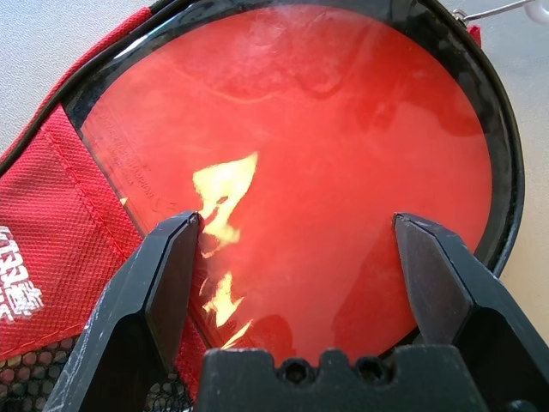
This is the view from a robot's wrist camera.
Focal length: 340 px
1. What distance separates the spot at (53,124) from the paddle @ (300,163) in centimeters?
10
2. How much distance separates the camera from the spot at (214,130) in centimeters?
13
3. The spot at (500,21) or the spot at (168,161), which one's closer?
spot at (168,161)
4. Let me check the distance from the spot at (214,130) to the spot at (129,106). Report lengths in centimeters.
4
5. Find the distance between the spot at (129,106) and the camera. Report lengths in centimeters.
13
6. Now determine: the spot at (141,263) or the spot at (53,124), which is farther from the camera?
spot at (53,124)
